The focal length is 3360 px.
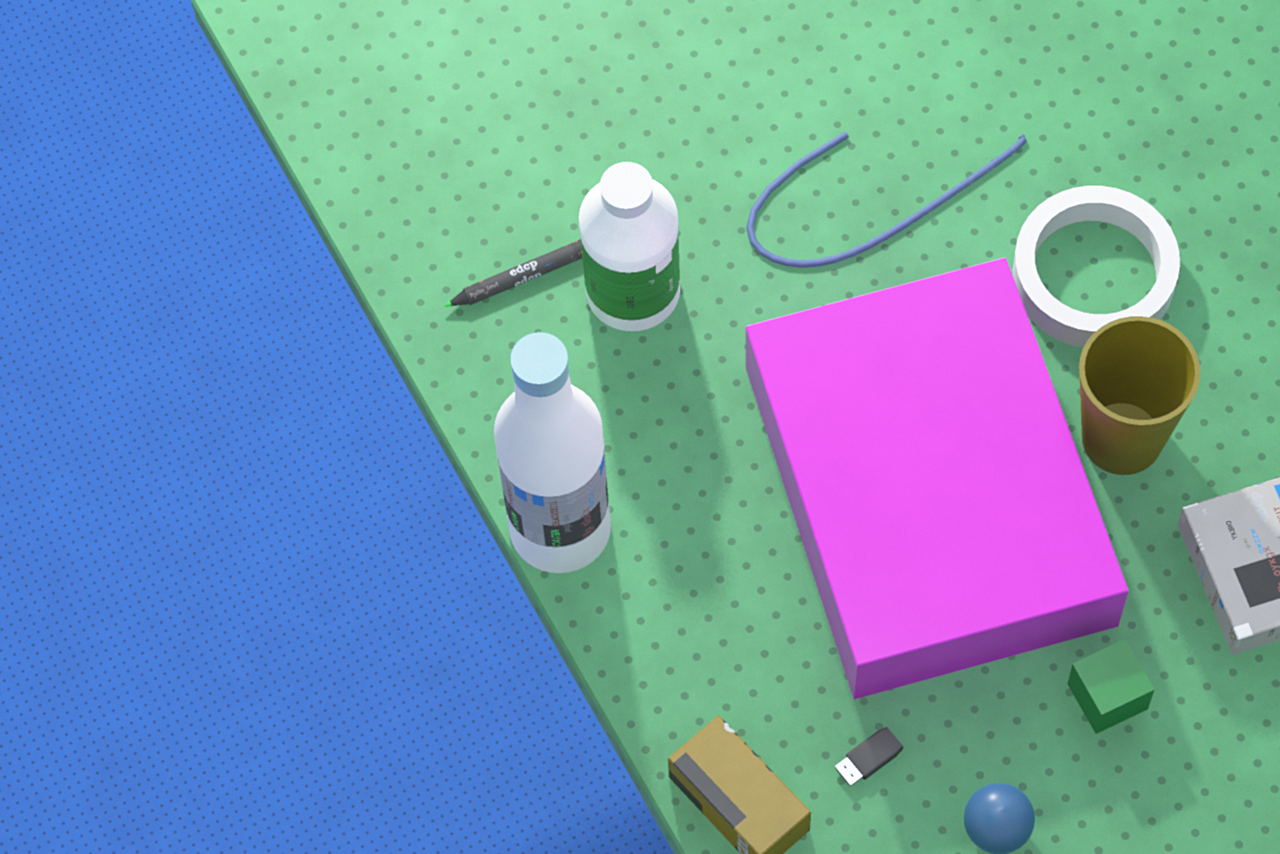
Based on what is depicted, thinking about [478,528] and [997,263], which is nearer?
[997,263]

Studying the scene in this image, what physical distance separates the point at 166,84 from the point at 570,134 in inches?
38.90

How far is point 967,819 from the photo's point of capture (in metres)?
1.874

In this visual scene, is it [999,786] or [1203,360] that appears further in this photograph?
[1203,360]

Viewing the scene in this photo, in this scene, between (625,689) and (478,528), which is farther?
(478,528)

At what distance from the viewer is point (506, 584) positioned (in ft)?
9.152

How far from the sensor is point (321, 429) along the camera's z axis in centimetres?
285.2

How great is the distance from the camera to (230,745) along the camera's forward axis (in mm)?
2738

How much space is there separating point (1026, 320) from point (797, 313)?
13.4 cm

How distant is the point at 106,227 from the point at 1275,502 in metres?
1.314

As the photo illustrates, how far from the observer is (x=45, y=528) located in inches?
111.07

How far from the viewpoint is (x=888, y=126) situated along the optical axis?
6.848ft

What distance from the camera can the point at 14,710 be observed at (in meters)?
2.755

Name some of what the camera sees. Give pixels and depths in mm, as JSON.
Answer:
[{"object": "cup", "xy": [1136, 387], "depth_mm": 1983}, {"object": "cube", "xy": [1110, 686], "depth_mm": 1897}]

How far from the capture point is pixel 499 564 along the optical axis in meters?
2.797

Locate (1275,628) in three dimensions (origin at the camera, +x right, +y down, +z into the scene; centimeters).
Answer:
(36.3, 11.5, 191.7)

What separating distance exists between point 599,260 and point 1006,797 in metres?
0.390

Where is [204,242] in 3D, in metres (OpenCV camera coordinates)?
(-0.380, -0.161, 2.929)
